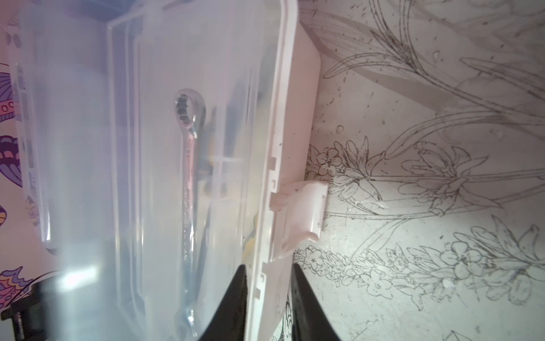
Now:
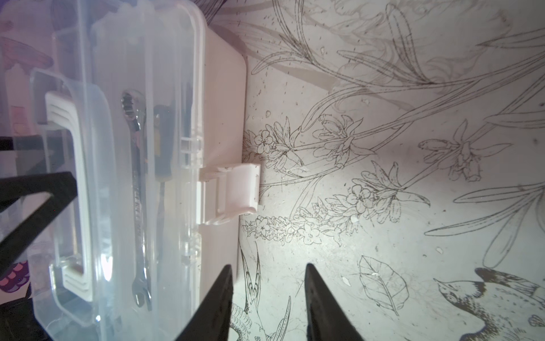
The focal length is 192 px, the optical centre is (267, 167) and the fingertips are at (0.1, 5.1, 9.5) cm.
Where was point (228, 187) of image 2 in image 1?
[293, 211]
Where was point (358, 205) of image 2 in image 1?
[458, 267]
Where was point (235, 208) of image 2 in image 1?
[296, 232]
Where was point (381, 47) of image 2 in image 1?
[542, 58]
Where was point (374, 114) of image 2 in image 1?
[510, 153]
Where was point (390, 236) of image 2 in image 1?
[504, 320]
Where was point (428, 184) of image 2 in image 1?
out of view
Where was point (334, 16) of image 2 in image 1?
[464, 9]
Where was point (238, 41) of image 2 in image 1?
[313, 35]
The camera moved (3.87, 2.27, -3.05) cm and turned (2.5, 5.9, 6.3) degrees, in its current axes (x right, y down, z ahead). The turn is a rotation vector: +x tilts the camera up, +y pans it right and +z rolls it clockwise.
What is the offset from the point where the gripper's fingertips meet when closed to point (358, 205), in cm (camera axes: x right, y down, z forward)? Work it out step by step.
Same point in image 1: (458, 267)
Lens distortion: small
With the camera's turn undone = (458, 267) rotated by (-2.5, -5.9, -6.3) degrees = (435, 249)
Disparity in x = 435 − 358 = 77 px
Pixels from centre = 435 − 267 = 168 px
Depth = (focal length × move right − pixels from centre × move ahead) ÷ disparity = (192 × 3.87 − 168 × (-3.05)) ÷ 77 = (743.04 − (-512.4)) ÷ 77 = 1255.44 ÷ 77 = 16.3 cm
Right of the camera ≈ 7.8 cm
Down from the camera ≈ 3.0 cm
From the fingertips = (right, down, depth) − fingertips = (7.8, 3.0, 16.3) − (0.1, 5.1, 9.5) = (7.7, -2.1, 6.8) cm
Between the fingers? no
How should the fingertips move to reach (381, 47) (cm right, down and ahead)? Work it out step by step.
Same point in image 1: (542, 58)
Lens distortion: small
With the camera's turn undone = (542, 58) rotated by (-2.5, -5.9, -6.3) degrees = (473, 57)
Disparity in x = 473 − 381 = 92 px
Pixels from centre = 473 − 267 = 206 px
Depth = (focal length × move right − pixels from centre × move ahead) ÷ disparity = (192 × 3.87 − 206 × (-3.05)) ÷ 92 = (743.04 − (-628.3)) ÷ 92 = 1371.34 ÷ 92 = 14.9 cm
Right of the camera ≈ 8.9 cm
Down from the camera ≈ -8.7 cm
From the fingertips = (right, down, depth) − fingertips = (8.9, -8.7, 14.9) − (0.1, 5.1, 9.5) = (8.8, -13.8, 5.4) cm
Between the fingers? no
